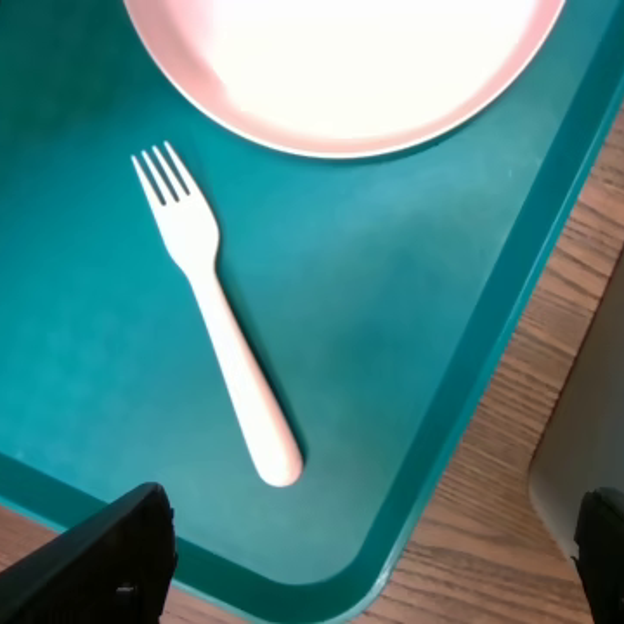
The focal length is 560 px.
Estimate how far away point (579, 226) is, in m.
0.246
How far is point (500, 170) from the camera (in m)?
0.242
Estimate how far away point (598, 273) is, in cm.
24.8
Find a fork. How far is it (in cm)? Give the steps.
Position in the image: (184, 222)
Edges: (155, 145), (290, 483)
Apparent size = sqrt((290 - 155)^2 + (483 - 145)^2) = 364 px
Real size: about 16.4 cm
Distance from the camera = focal length * real size / apparent size = 560 * 16.4 / 364 = 25.2 cm
